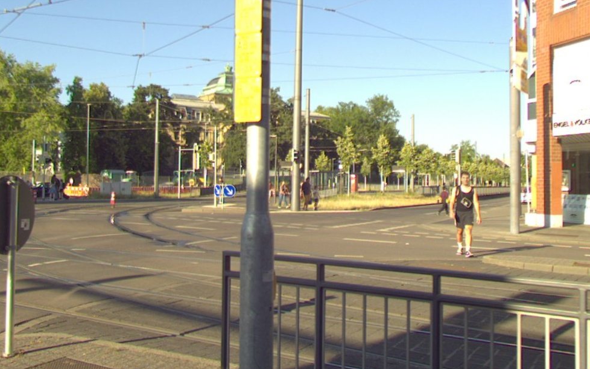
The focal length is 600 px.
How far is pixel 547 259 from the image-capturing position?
11750mm

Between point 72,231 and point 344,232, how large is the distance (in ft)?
28.5

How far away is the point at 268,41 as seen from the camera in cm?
266

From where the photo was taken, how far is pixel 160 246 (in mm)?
13853

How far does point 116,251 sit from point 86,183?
57.8 metres

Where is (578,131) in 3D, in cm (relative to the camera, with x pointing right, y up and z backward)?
(933, 170, -2043)

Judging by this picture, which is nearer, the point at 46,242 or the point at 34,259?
the point at 34,259

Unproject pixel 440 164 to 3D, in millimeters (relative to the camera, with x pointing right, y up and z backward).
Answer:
(18711, 2560, -79457)

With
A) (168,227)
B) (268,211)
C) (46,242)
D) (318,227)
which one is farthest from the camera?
(268,211)

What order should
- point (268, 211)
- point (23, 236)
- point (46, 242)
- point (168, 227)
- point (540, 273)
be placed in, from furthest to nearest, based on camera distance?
point (268, 211) > point (168, 227) > point (23, 236) > point (46, 242) > point (540, 273)

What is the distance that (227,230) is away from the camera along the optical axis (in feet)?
64.0

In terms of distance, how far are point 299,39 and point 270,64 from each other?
29.7 m

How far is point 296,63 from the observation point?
31.5 m

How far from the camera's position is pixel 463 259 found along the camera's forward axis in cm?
1251

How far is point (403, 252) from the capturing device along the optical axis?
13722 millimetres

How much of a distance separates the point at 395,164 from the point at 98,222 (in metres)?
53.9

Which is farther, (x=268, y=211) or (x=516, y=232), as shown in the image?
(x=268, y=211)

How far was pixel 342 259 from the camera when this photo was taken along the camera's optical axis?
470 inches

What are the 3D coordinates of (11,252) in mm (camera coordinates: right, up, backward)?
(-5758, -1334, -11979)

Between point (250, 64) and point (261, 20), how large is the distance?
20 cm

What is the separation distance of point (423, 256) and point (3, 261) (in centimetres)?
825

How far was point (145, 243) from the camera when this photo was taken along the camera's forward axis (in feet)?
47.6

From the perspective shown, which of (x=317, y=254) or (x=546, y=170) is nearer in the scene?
(x=317, y=254)
